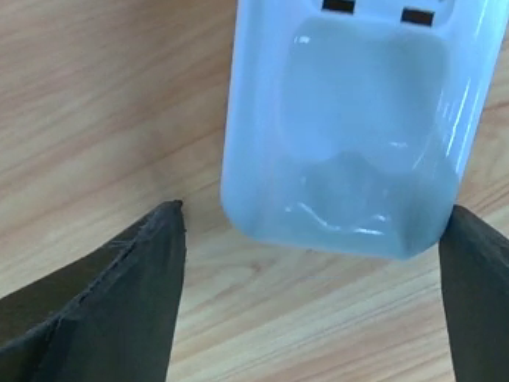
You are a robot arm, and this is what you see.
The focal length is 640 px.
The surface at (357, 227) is 2.0 cm above the tabletop.
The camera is 12.7 cm above the tabletop.
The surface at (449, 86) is 2.0 cm above the tabletop.
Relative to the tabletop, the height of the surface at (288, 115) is 2.0 cm.
